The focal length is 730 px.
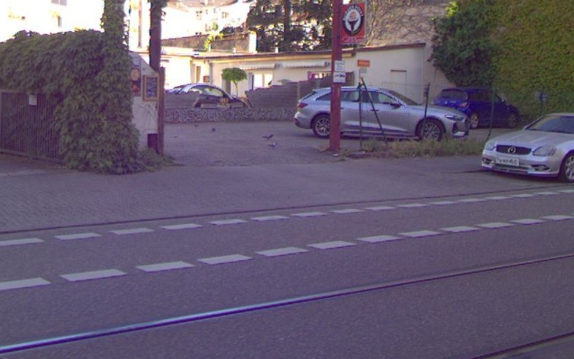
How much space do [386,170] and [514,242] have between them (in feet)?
21.4

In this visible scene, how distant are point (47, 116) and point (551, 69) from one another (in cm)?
2231

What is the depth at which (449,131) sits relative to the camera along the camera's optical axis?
775 inches

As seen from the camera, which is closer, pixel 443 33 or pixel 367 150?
pixel 367 150

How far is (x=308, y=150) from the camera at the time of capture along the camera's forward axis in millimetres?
16830

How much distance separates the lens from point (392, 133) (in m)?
18.6

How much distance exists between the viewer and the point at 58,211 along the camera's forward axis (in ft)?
29.9

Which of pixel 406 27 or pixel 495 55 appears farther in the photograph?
pixel 406 27

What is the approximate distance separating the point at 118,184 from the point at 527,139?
8.76 m

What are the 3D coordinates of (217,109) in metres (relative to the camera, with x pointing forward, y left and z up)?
(27.73, 2.66, 2.53)

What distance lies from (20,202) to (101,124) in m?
3.32

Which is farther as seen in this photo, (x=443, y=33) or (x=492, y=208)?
(x=443, y=33)

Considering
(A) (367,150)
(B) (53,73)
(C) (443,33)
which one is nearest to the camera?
(B) (53,73)

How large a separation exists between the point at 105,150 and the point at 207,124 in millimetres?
10936

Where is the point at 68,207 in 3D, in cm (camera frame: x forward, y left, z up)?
(931, 285, -37)

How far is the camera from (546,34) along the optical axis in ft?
99.3

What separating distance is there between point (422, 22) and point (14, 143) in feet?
77.6

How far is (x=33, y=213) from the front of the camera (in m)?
8.87

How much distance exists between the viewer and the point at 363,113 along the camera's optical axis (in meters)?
21.2

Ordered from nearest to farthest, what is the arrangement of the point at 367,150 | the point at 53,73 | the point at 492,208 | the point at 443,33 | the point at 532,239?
the point at 532,239
the point at 492,208
the point at 53,73
the point at 367,150
the point at 443,33

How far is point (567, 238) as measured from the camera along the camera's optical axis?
8694 millimetres

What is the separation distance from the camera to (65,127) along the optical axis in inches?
497

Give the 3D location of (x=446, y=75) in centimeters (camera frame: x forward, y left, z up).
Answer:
(3382, -686, 450)
